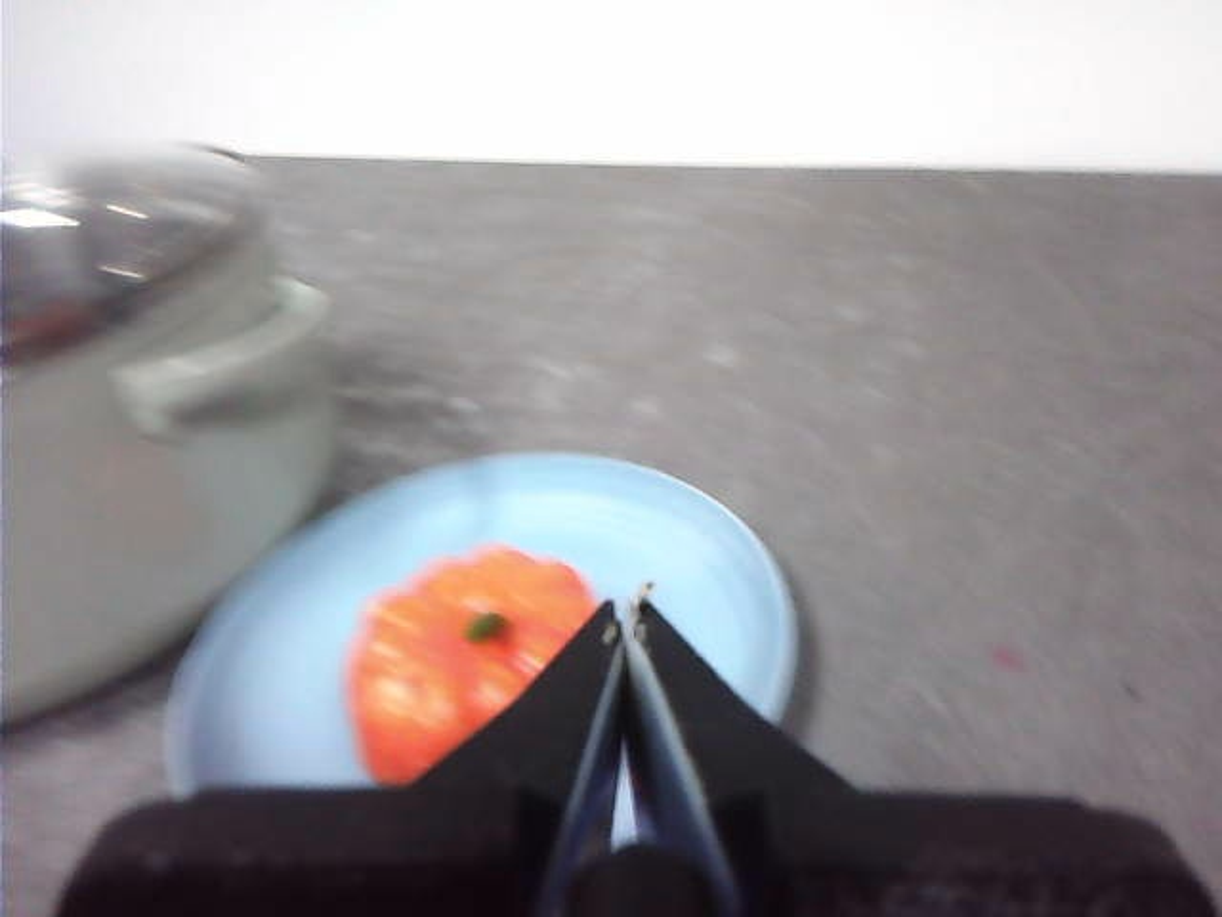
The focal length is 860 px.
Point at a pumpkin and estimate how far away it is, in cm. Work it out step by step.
Position in the image: (449, 660)
Endpoints: (351, 722), (555, 562)
Apparent size = sqrt((555 - 351)^2 + (722 - 562)^2) = 259 px
Real size ≈ 7.4 cm
Distance from the camera = focal length * real size / apparent size = 860 * 7.4 / 259 = 24.6 cm
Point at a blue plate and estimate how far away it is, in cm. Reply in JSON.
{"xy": [289, 660], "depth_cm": 31.0}
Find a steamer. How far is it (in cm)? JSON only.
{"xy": [134, 423], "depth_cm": 26.8}
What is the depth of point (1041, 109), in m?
0.660
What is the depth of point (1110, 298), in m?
0.488
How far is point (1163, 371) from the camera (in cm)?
42.3
